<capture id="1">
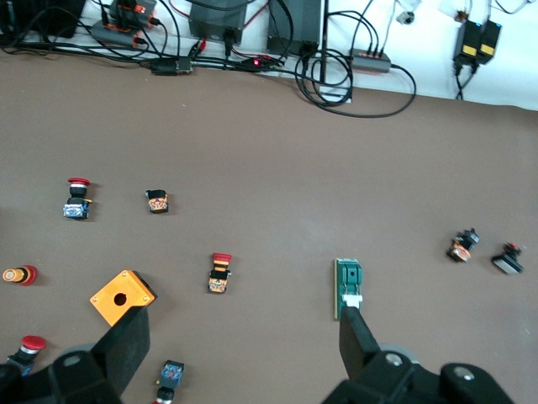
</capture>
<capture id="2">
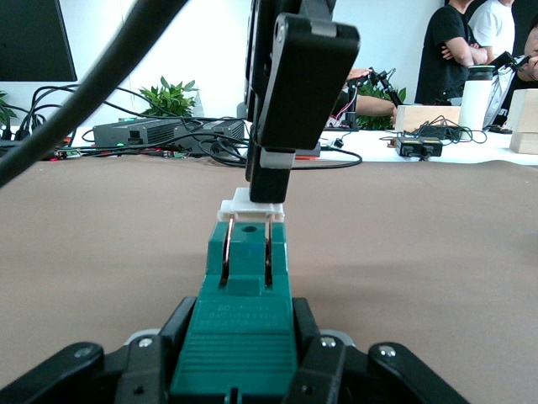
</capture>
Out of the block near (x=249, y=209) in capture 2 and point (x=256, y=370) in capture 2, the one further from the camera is the block near (x=249, y=209) in capture 2.
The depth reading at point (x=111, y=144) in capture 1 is 691mm.
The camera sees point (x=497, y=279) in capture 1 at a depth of 716mm.
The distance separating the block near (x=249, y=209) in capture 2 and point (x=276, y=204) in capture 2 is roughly 18mm.
